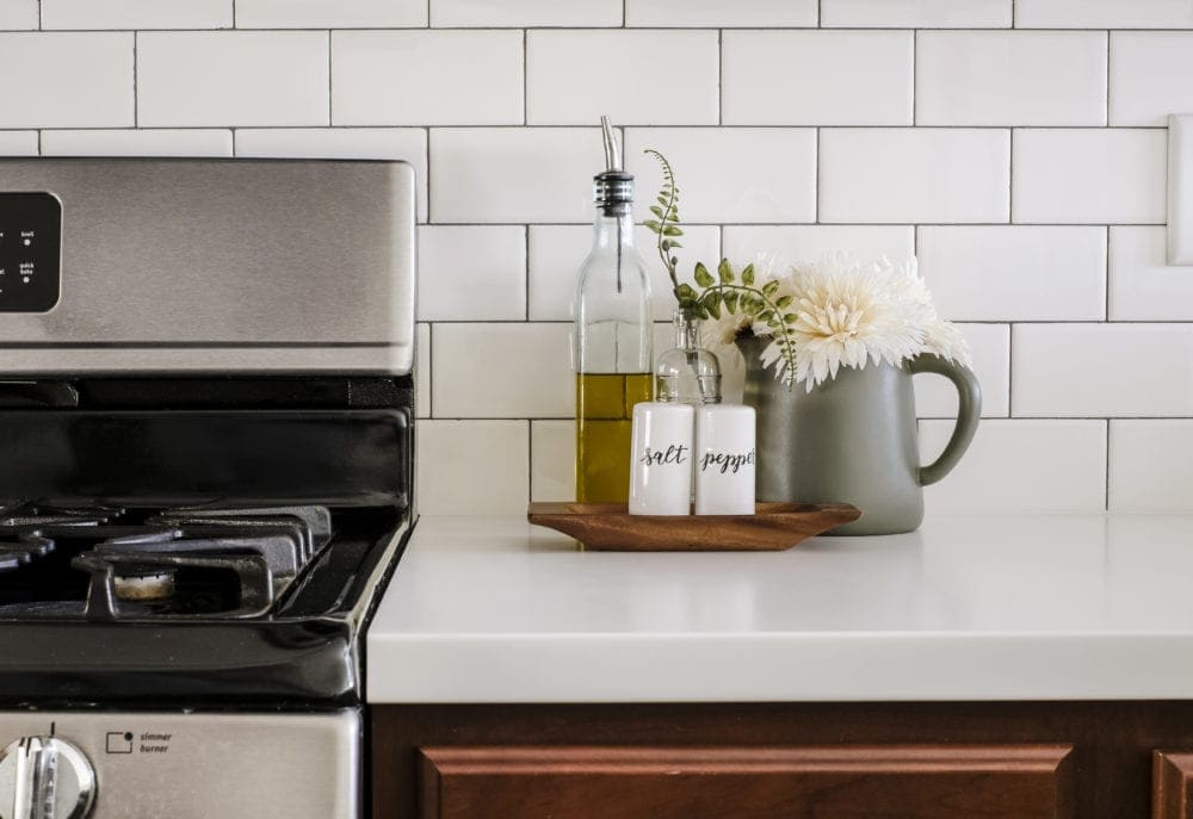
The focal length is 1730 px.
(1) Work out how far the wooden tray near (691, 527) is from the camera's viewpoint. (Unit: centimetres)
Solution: In camera coordinates, the wooden tray near (691, 527) has a depth of 122.0 cm.
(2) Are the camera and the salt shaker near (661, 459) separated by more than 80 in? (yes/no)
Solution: no
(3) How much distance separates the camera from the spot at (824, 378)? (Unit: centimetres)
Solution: Looking through the camera, the spot at (824, 378) is about 127.5 cm away.
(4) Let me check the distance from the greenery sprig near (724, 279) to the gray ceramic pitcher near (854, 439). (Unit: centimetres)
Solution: The estimated distance from the gray ceramic pitcher near (854, 439) to the greenery sprig near (724, 279) is 15.4 cm.
